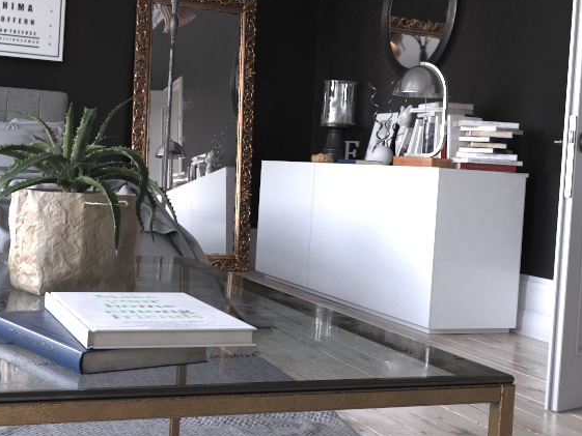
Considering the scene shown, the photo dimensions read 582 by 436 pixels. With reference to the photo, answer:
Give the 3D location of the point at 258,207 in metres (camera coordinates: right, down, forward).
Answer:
(-0.27, -0.09, 7.56)

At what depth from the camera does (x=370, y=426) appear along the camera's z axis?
120 inches

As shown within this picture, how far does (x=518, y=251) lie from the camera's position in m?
5.03

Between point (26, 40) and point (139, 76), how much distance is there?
0.87 m

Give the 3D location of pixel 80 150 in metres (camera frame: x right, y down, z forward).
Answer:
(-0.39, -0.12, 1.69)

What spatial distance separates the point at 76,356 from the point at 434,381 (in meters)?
0.46

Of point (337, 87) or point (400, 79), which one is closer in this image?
point (400, 79)

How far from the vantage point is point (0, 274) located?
6.32 feet

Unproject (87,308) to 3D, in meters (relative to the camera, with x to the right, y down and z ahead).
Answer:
(-0.28, 0.12, 1.25)

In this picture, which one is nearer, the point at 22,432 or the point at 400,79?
the point at 22,432

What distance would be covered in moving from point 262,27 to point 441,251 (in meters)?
3.30

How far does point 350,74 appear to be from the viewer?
7.12 metres

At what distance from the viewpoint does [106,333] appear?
3.65 ft

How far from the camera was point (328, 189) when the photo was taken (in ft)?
19.5

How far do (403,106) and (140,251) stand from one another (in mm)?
2272

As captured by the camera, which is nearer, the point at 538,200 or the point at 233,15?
the point at 538,200

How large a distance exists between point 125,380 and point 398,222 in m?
4.13

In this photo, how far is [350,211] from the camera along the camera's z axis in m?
5.65

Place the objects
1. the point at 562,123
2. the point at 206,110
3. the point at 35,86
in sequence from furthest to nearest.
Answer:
the point at 206,110
the point at 35,86
the point at 562,123

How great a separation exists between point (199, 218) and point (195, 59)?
49.1 inches

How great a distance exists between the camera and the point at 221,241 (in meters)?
7.24

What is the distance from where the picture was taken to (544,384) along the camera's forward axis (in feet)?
12.8

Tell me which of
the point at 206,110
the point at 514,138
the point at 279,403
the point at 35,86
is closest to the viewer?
the point at 279,403
